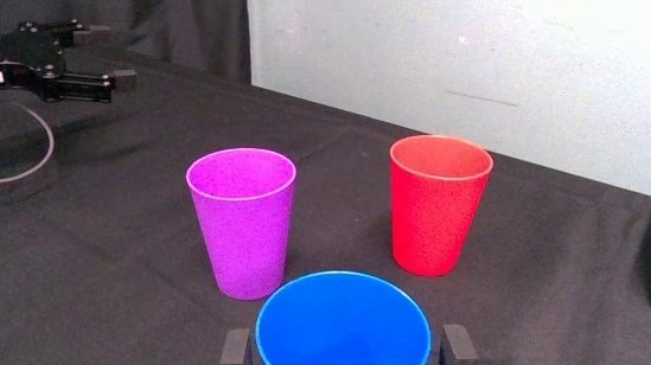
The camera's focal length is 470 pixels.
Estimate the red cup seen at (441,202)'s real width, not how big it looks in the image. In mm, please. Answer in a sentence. Side to side, the width of the red cup seen at (441,202) is about 55 millimeters.
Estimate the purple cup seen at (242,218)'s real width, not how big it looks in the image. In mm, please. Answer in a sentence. Side to side, the width of the purple cup seen at (242,218) is about 54 millimeters.
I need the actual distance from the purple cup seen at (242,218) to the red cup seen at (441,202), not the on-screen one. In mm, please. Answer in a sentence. The distance of the purple cup seen at (242,218) from the red cup seen at (441,202) is about 118 millimeters.
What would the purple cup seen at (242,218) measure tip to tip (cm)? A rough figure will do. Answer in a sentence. The estimated length of the purple cup seen at (242,218) is 10 centimeters.
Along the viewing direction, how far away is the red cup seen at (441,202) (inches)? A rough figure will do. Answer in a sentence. In this image, the depth of the red cup seen at (441,202) is roughly 11 inches.
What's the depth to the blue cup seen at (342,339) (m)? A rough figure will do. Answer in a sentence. The estimated depth of the blue cup seen at (342,339) from the camera is 0.20 meters.
